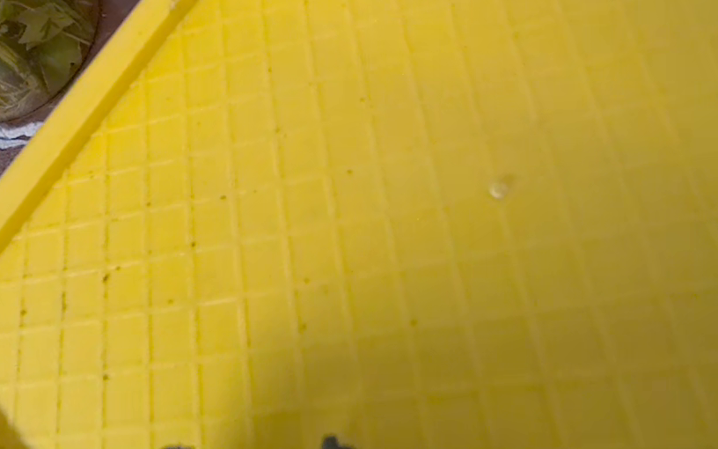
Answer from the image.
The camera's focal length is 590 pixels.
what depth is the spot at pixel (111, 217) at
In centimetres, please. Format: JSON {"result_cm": 12.3}
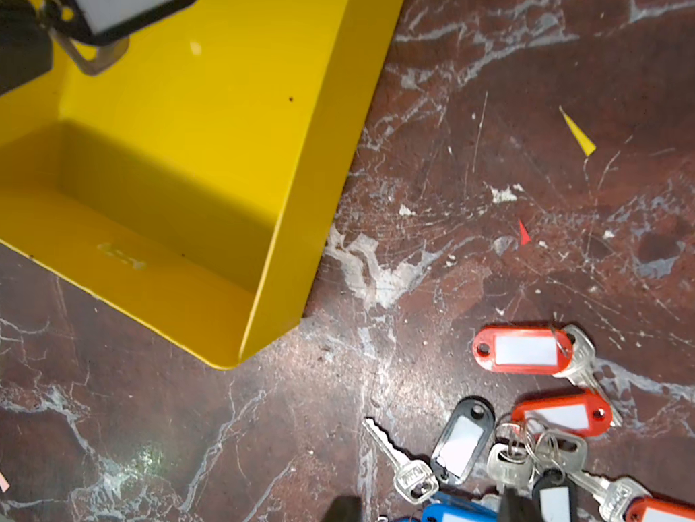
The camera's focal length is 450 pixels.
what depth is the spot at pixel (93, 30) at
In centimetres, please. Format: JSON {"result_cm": 12.7}
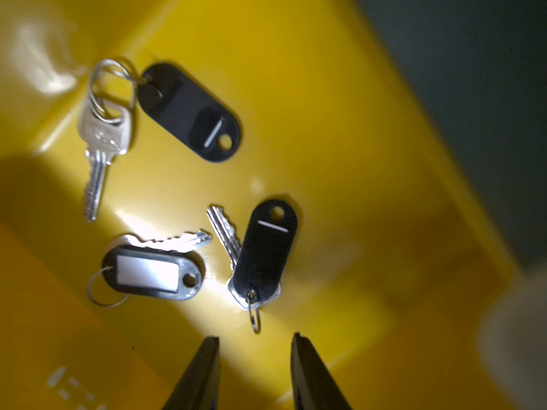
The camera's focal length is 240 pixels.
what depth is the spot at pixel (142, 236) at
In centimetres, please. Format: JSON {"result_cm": 11.2}
